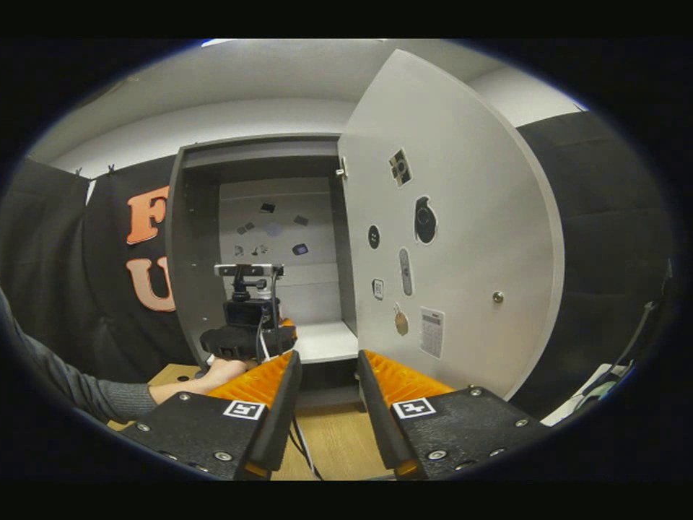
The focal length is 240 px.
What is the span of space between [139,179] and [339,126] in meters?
1.472

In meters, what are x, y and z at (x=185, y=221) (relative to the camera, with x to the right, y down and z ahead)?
(-0.388, -0.111, 0.453)

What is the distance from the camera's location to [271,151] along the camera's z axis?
48.6cm

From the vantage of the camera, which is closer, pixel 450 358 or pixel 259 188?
pixel 450 358

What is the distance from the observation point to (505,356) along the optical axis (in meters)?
0.124

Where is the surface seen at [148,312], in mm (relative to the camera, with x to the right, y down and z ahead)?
(-974, 292, 794)

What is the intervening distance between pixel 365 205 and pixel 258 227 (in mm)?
525

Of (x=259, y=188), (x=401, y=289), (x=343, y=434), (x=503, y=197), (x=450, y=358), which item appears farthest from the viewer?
(x=259, y=188)

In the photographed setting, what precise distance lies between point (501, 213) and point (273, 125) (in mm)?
1671

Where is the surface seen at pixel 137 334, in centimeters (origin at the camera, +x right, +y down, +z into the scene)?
(-104.4, 42.7, 73.4)

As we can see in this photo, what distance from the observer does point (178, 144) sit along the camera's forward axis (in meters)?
0.954

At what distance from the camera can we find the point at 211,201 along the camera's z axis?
63.6cm

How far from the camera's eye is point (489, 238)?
0.471 ft

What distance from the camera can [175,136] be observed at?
0.946 metres

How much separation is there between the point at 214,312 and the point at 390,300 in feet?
1.814

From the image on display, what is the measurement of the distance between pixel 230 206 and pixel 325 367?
2.622 ft

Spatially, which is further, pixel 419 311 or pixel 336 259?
pixel 336 259

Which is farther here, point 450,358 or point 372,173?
point 372,173

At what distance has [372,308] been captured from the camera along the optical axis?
406 millimetres

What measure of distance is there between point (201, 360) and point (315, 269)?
0.534 metres

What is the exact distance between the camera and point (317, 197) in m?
0.834

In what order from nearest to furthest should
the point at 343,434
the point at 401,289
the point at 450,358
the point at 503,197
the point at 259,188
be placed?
the point at 503,197, the point at 450,358, the point at 401,289, the point at 343,434, the point at 259,188

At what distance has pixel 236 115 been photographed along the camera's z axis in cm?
116.8
